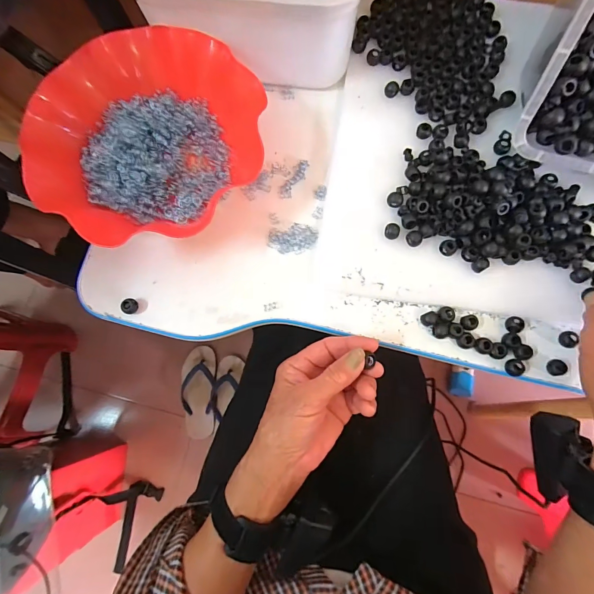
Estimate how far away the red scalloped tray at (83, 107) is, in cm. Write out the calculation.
Edge pixels: (18, 140), (262, 140)
True size ≈ 24.5 cm
Apparent size = 262 − 18 = 244 px
Focal length ≈ 340 px
Depth = focal length × true size / apparent size = 340 × 24.5 / 244 = 34.1 cm
